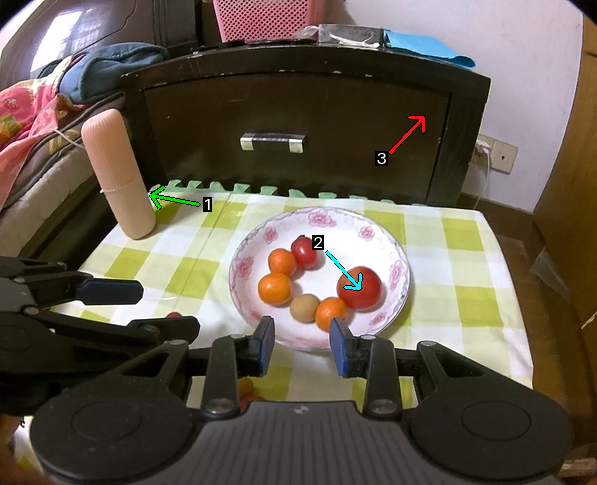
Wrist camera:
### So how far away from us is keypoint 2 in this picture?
0.248 metres

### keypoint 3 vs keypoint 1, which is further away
keypoint 1

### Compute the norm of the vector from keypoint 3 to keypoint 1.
0.448 metres

